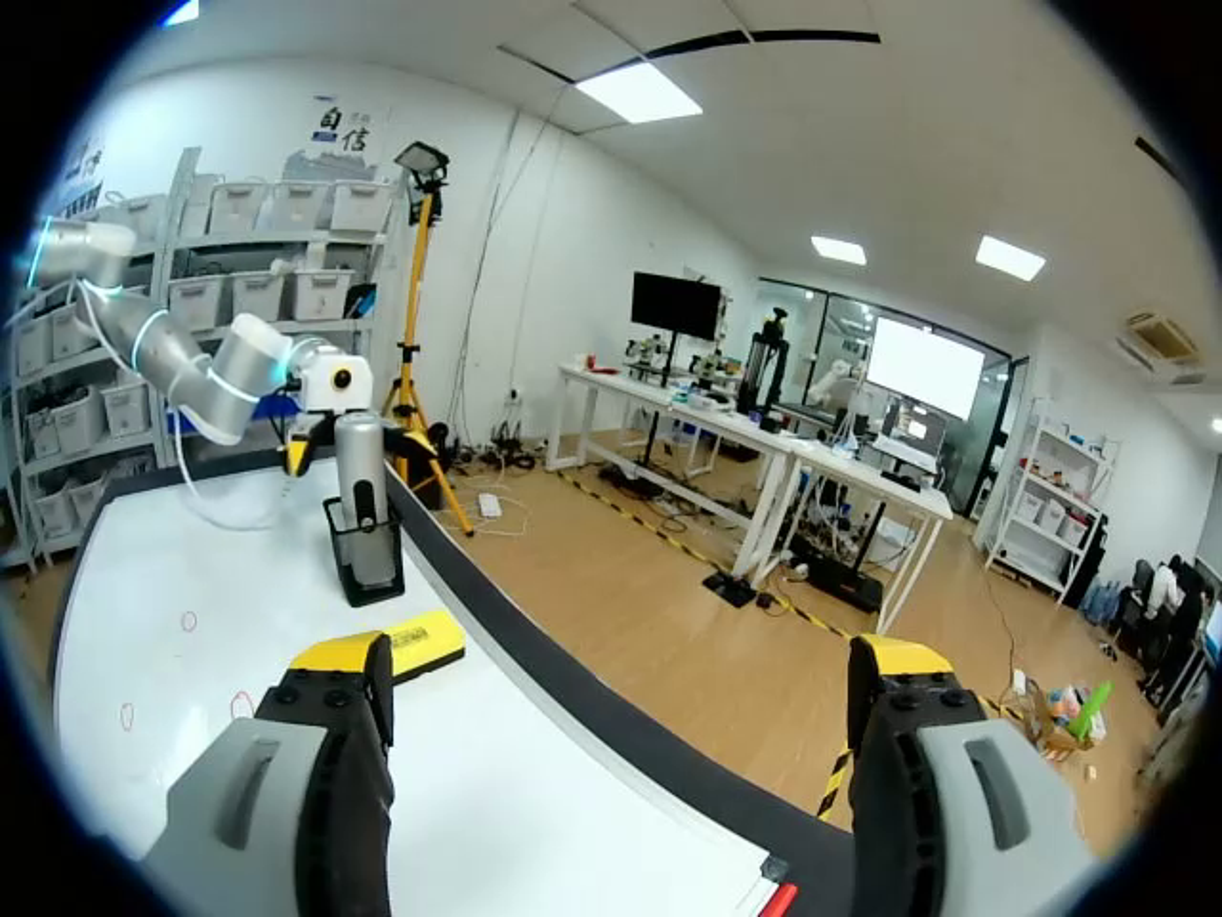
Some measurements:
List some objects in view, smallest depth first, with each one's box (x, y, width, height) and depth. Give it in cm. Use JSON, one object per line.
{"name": "black holder", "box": [323, 497, 82, 111], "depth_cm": 33.8}
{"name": "white storage bin", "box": [330, 180, 61, 53], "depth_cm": 118.8}
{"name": "white storage bin", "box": [294, 269, 59, 52], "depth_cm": 128.8}
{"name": "white desk", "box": [752, 439, 201, 193], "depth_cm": 129.9}
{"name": "black monitor", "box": [632, 271, 90, 69], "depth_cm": 242.7}

